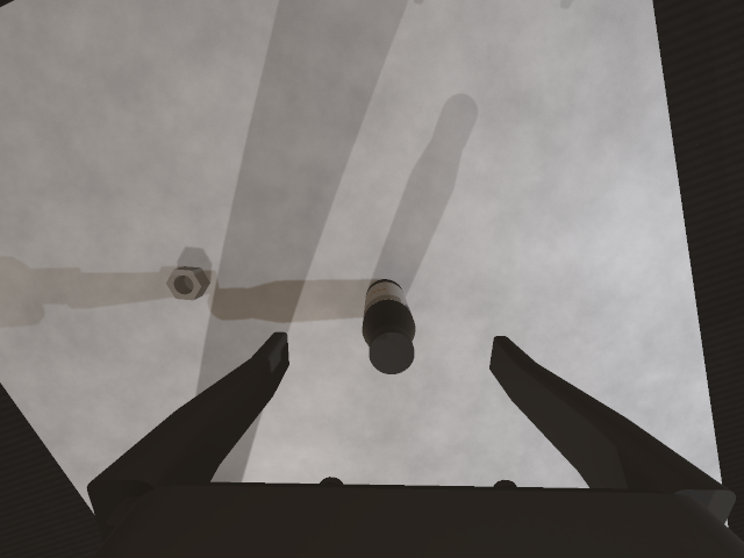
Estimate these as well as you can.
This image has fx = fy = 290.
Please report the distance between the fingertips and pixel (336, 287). Approx. 18.2 centimeters.
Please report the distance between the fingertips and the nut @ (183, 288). Approx. 27.3 centimeters.
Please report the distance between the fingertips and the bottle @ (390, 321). Approx. 6.3 centimeters.
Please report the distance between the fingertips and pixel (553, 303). Approx. 26.0 centimeters.
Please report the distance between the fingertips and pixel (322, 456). Approx. 29.9 centimeters.
